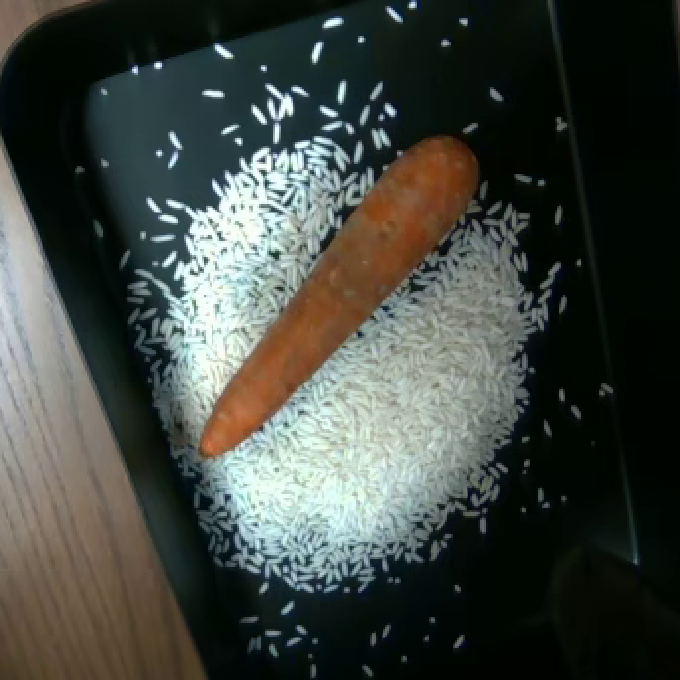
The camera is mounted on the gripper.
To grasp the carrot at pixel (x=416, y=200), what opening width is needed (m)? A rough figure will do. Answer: 0.02 m
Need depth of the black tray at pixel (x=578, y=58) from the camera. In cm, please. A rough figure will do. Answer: 21 cm
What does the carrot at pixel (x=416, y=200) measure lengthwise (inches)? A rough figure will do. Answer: 5 in
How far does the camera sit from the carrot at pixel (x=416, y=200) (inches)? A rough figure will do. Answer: 8 in
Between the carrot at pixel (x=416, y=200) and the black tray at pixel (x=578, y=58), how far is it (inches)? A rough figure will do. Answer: 3 in
